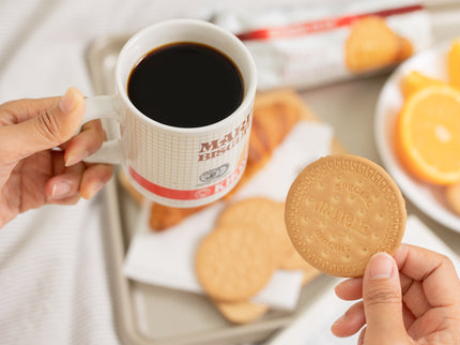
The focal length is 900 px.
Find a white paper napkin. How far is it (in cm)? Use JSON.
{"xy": [187, 235], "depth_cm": 68.2}
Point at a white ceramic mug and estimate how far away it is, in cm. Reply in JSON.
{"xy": [174, 146], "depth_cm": 49.4}
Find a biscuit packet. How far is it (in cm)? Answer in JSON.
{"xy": [331, 39], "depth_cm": 73.7}
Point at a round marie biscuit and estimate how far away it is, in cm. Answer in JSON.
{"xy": [345, 214], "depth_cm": 50.8}
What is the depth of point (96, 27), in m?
0.760
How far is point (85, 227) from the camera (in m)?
0.691
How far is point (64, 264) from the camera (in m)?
0.666
